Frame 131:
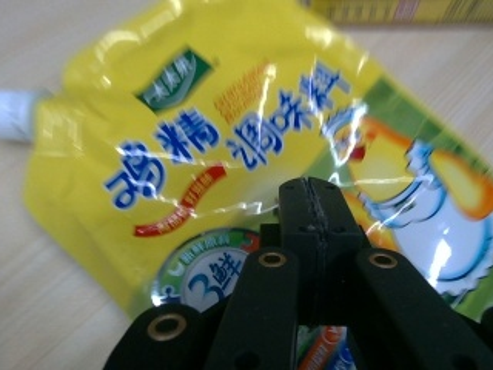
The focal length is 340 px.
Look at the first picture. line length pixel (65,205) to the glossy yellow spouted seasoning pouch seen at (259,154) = 6 centimetres
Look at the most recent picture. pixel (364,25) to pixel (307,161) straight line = 10 centimetres
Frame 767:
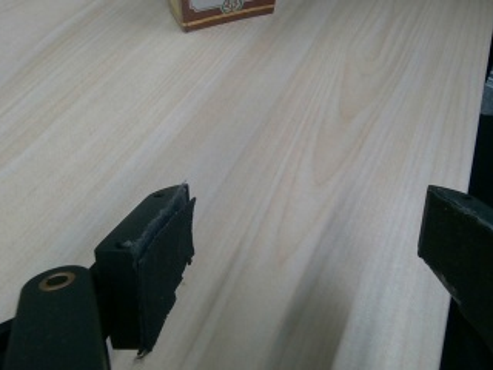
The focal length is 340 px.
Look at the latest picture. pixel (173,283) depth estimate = 8 centimetres
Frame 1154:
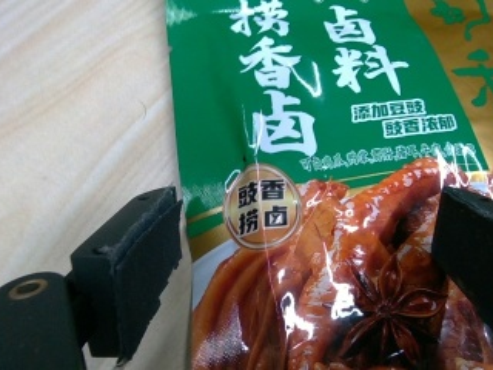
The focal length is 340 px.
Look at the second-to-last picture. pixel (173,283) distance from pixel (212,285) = 5 centimetres
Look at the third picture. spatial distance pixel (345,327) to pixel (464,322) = 3 centimetres
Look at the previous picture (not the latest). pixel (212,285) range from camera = 13 centimetres
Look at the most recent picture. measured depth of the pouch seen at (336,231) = 10 centimetres
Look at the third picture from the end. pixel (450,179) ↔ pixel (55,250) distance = 16 centimetres
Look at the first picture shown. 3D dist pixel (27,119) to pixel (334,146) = 11 centimetres
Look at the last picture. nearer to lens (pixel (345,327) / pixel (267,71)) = pixel (345,327)
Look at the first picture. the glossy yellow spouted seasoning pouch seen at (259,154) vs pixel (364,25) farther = pixel (364,25)
